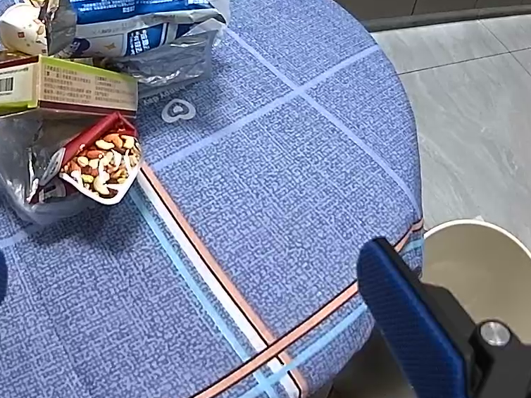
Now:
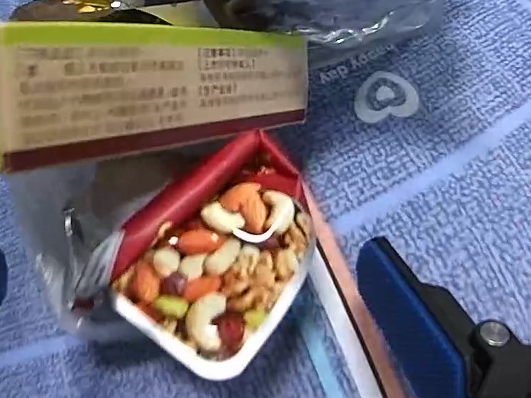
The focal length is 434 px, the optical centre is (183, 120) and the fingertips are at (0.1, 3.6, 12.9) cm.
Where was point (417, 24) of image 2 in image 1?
[196, 74]
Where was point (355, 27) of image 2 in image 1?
[162, 75]
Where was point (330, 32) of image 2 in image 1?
[149, 77]
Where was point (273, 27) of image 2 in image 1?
[122, 72]
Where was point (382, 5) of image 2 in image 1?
[175, 64]
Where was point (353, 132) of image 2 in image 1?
[160, 126]
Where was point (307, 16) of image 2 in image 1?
[138, 68]
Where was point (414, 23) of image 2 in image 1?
[194, 74]
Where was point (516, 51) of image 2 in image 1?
[254, 86]
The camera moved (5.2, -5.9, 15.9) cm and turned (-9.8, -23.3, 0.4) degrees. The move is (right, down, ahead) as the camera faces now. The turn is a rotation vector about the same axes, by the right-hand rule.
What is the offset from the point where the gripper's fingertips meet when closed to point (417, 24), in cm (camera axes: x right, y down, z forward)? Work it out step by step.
Same point in image 1: (196, 74)
Lens distortion: too large to triangulate
Estimated depth ~ 16.7 cm
Right of the camera ~ 10.3 cm
Down from the camera ~ -4.2 cm
From the fingertips = (right, down, depth) - fingertips = (10.3, -4.2, 16.7) - (0.1, 3.6, 12.9) = (10.2, -7.8, 3.8) cm
If I closed now, would that point be between the fingertips? no
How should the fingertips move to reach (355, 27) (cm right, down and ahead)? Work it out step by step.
Same point in image 1: (162, 75)
Lens distortion: too large to triangulate
Estimated depth ~ 15.1 cm
Right of the camera ~ 6.5 cm
Down from the camera ~ -3.5 cm
From the fingertips = (right, down, depth) - fingertips = (6.5, -3.5, 15.1) - (0.1, 3.6, 12.9) = (6.4, -7.1, 2.2) cm
If I closed now, would that point be between the fingertips? no
